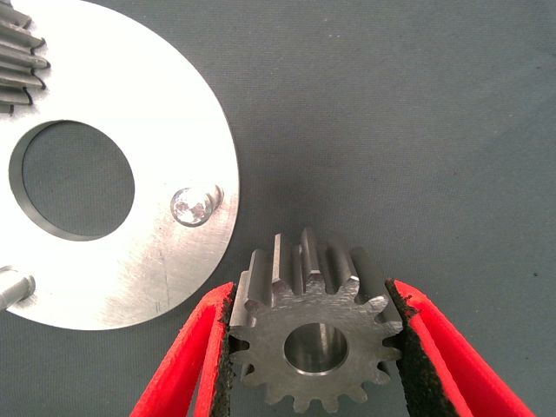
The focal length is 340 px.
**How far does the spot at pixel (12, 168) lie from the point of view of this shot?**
Roughly 0.138 m.

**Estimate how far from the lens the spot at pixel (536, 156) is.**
The spot at pixel (536, 156) sits about 0.152 m away.

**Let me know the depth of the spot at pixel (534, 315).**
It's 0.173 m away.

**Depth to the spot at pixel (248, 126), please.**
The spot at pixel (248, 126) sits about 0.142 m away.

